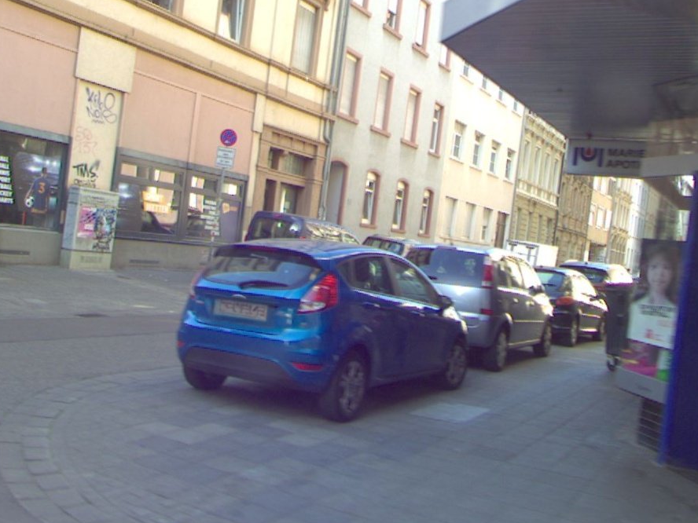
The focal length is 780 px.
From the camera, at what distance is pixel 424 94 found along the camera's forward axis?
31.1 metres

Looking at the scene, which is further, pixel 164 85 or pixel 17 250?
pixel 164 85

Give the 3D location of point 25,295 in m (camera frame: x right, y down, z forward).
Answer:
(-5.06, 0.52, 11.88)

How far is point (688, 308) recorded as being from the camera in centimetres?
607

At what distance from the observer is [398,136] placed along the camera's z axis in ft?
97.2

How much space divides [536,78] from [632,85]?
0.81m

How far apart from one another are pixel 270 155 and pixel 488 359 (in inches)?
551

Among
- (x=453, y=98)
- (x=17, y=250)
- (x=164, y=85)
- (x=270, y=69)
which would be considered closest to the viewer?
(x=17, y=250)

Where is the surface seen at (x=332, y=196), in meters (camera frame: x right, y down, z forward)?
(-0.58, -2.16, 26.67)

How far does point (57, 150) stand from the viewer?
1588cm

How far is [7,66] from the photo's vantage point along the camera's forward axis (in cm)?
1420

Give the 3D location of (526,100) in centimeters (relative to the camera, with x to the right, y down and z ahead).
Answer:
(181, -159, 803)

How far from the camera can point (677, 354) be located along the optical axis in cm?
609

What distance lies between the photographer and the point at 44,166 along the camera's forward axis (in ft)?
50.4

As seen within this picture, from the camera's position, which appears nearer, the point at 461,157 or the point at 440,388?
the point at 440,388

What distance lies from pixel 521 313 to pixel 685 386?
510cm

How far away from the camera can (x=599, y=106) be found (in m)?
7.90

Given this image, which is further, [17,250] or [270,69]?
[270,69]

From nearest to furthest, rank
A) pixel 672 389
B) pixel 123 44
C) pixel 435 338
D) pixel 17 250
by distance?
pixel 672 389 → pixel 435 338 → pixel 17 250 → pixel 123 44

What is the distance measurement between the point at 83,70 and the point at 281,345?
459 inches

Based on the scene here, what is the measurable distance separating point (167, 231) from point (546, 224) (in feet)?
115

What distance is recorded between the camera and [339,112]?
25.3 metres

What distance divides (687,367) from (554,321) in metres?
6.94
